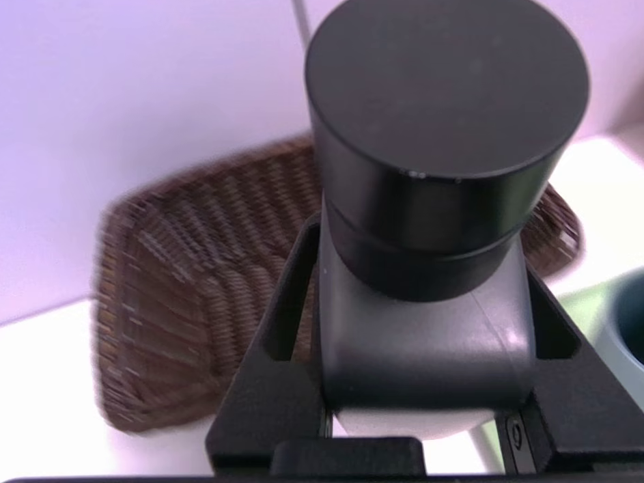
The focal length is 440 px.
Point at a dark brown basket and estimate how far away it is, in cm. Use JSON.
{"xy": [199, 232], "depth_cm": 37.0}
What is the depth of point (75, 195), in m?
0.339
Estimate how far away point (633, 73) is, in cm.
41.6
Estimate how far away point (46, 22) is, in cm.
25.8
